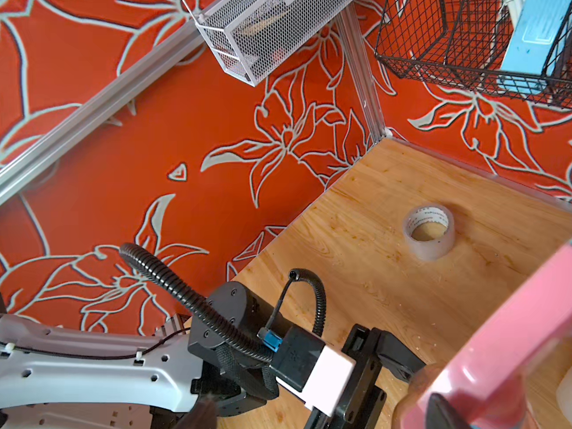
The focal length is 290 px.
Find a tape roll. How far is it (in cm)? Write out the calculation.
Pixel: (429, 250)
Opposite edges: (422, 206), (437, 258)
Size in pixels = √((437 − 422)² + (258 − 206)²) = 54 px
True size ≈ 10.5 cm
Depth = focal length × true size ÷ size in pixels = 290 × 10.5 ÷ 54 = 56.4 cm
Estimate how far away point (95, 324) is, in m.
0.671
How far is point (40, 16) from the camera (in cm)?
42.4
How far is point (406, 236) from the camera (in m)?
0.563
